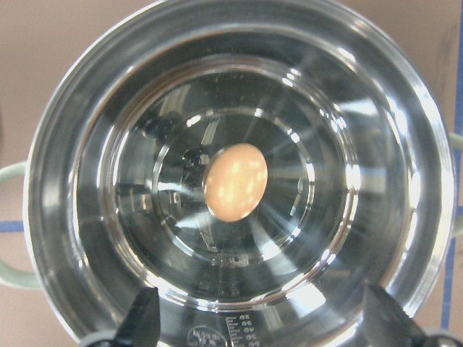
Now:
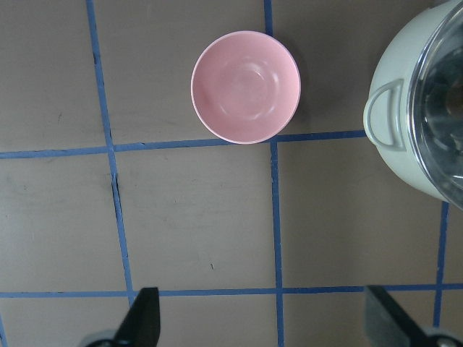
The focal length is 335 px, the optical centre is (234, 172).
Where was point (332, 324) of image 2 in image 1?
out of view
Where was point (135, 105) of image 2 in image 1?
out of view
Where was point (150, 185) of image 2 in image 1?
out of view
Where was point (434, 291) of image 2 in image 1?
out of view
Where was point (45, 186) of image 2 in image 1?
out of view
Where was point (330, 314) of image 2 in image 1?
out of view
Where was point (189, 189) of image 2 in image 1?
out of view
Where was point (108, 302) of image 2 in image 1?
out of view
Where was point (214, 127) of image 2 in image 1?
out of view
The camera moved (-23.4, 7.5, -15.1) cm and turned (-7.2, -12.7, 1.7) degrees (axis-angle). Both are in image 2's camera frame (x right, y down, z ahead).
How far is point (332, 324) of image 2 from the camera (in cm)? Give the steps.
Match in image 1: out of view, so can't triangulate
Depth ~ 52.6 cm
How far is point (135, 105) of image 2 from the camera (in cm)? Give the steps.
Match in image 1: out of view, so can't triangulate
Depth ~ 47.6 cm
